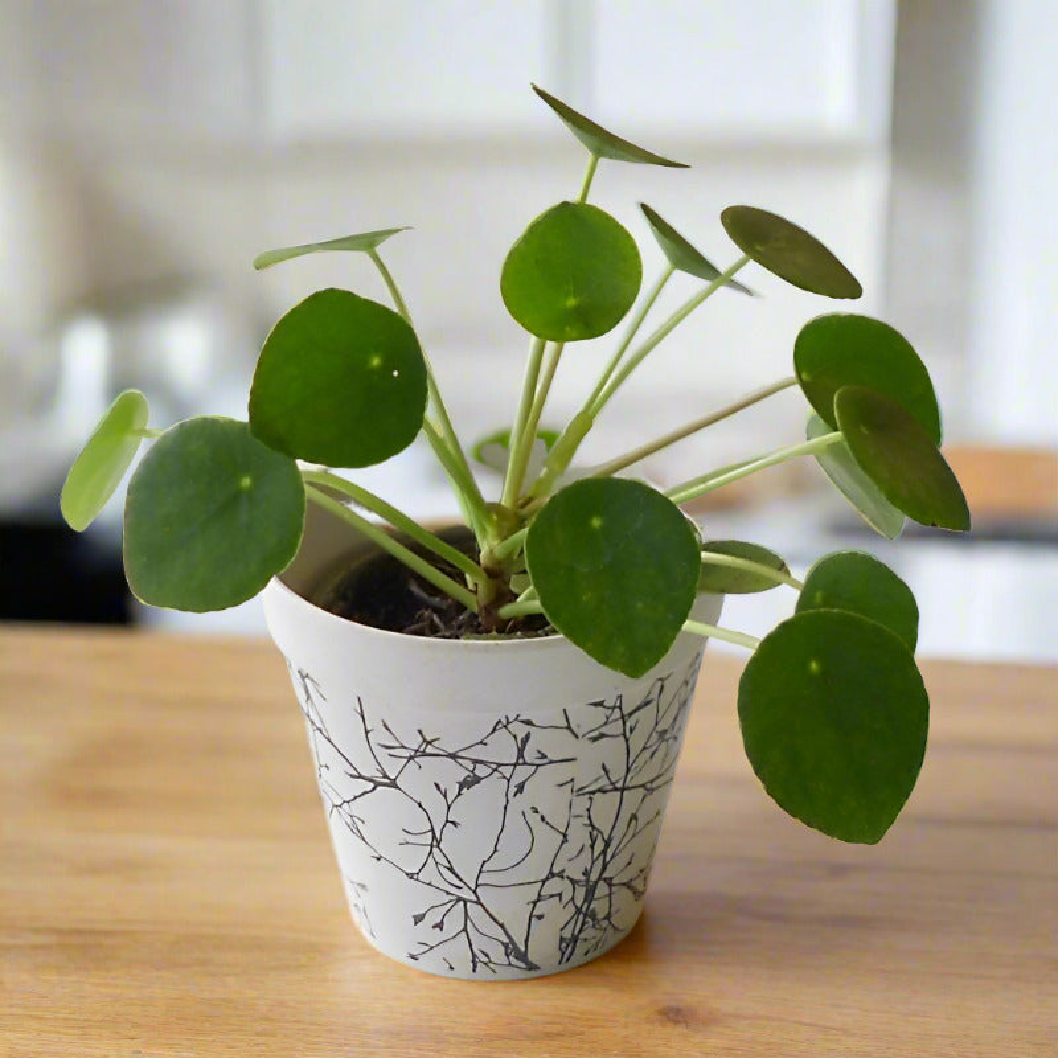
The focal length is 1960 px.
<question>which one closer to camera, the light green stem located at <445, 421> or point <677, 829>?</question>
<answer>The light green stem located at <445, 421>.</answer>
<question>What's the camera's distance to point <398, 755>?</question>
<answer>Approximately 57.3cm.</answer>
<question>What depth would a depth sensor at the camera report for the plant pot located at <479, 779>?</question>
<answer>Approximately 56.9cm.</answer>
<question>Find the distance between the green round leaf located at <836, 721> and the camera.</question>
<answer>Approximately 51.5cm.</answer>
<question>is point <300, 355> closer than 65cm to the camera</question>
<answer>Yes.</answer>
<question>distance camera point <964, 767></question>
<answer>Approximately 74.8cm.</answer>
